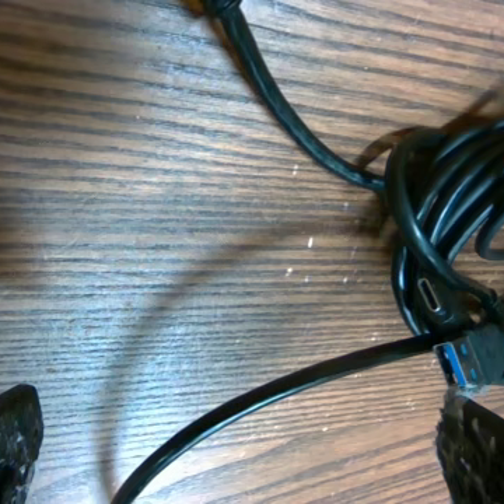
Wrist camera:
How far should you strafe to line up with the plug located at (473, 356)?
For the plug located at (473, 356): 6.4 cm right.

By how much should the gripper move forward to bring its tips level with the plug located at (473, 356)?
Estimated 3.0 cm.

